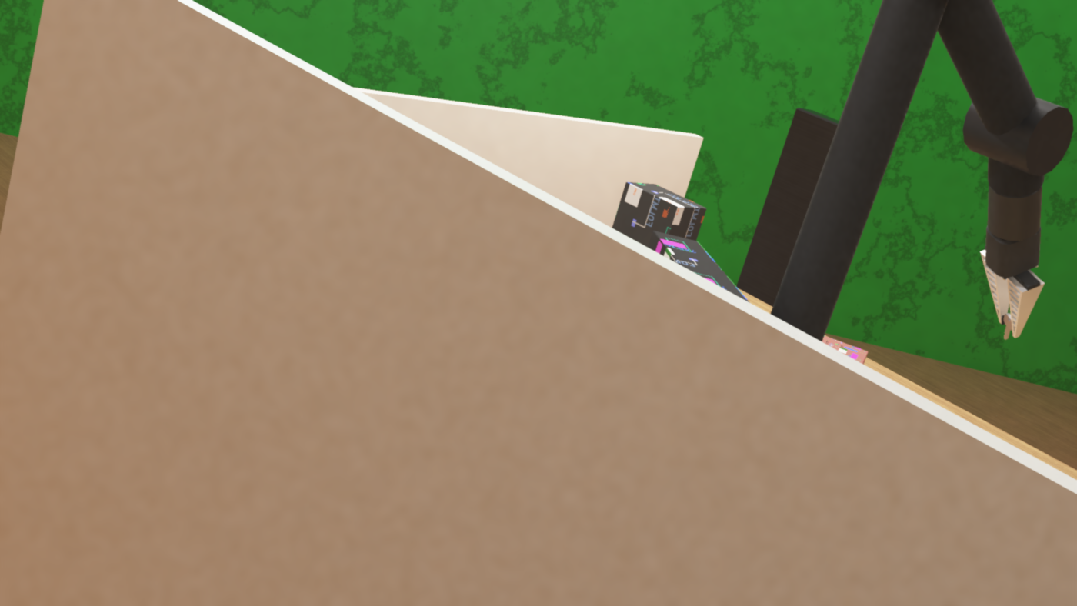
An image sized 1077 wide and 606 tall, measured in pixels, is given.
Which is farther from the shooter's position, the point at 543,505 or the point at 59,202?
the point at 59,202

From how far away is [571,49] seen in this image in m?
4.736

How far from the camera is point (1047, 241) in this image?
5138 millimetres

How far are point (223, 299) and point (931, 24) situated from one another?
0.733 meters

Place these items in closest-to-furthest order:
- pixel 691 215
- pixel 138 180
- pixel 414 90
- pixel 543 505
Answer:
pixel 543 505 < pixel 138 180 < pixel 691 215 < pixel 414 90

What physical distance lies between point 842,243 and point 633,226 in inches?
23.35

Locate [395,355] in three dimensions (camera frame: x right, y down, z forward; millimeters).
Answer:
(-107, 39, 1103)

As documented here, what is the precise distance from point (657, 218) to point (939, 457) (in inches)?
51.20

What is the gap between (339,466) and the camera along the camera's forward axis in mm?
1152

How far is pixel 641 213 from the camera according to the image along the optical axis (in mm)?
2070

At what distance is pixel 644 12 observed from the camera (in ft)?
15.500

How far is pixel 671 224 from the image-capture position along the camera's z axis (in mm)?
2033

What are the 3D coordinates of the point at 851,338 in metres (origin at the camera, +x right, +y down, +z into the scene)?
(1.092, 0.125, 5.172)

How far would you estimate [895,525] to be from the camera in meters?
0.784

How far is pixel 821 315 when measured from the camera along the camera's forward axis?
1540mm

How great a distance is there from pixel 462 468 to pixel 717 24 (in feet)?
12.812

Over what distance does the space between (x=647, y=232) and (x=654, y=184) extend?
0.096 m

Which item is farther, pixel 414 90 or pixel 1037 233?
pixel 414 90

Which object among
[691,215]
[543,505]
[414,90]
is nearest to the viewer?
[543,505]

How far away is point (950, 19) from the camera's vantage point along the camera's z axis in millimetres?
1490

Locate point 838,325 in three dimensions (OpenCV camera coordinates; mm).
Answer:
(1042, 79, 5150)

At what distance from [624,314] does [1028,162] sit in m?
0.824

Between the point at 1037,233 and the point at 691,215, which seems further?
the point at 691,215
